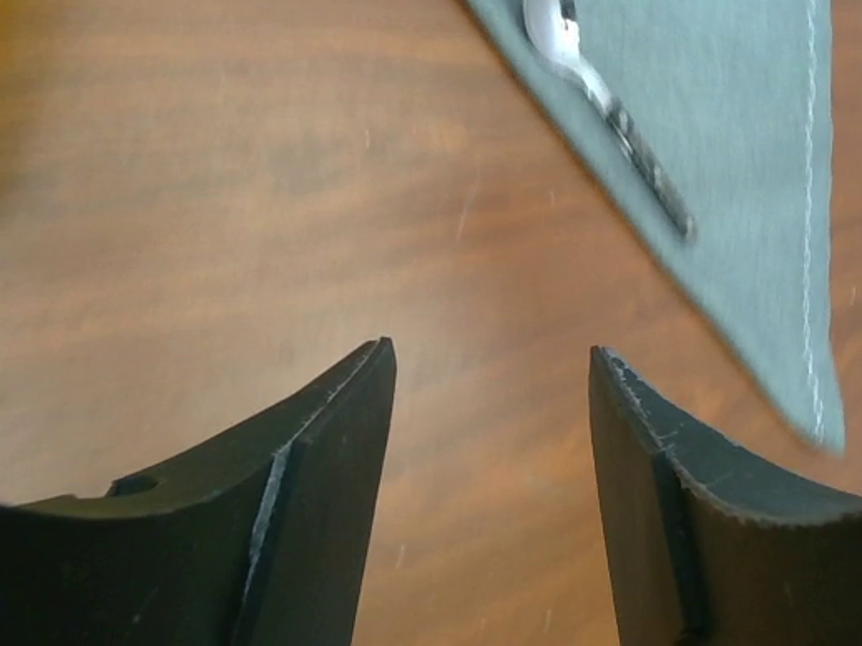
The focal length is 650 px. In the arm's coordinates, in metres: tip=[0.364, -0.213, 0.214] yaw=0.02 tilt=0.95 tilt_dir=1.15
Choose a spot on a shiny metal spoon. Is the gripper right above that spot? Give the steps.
Shiny metal spoon: at (550, 15)
Going straight down, the gripper lands at: (294, 297)
Offset right in the image: about 0.132 m
Offset up in the image: about 0.155 m
Image right, in the arm's axes = (cos(yaw), sin(yaw)) = (cos(0.02), sin(0.02)) = (1.000, 0.020)
Image up, in the arm's axes = (-sin(yaw), cos(yaw)) = (-0.020, 1.000)
Move = offset right * image right + offset up * image up = 0.132 * (1.000, 0.020) + 0.155 * (-0.020, 1.000) = (0.129, 0.158) m
Target = tip + move = (0.364, -0.213) + (0.129, 0.158) = (0.493, -0.055) m
Distance to move = sqrt(0.129^2 + 0.158^2) = 0.204 m
Lined up (within 0.02 m)? 0.204 >= 0.02, so no
